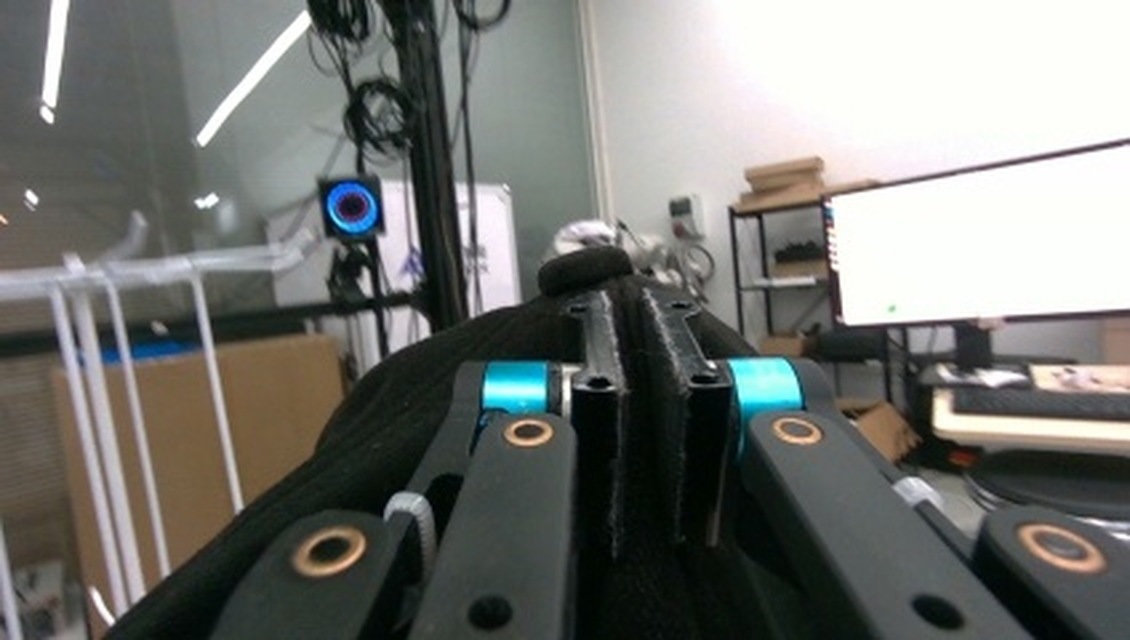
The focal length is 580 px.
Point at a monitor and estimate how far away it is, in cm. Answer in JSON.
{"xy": [990, 244], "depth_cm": 131.6}
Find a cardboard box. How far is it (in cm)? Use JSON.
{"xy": [872, 414], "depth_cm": 235.6}
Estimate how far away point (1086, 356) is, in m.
2.214
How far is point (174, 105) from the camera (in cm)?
239.8
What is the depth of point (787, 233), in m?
3.106
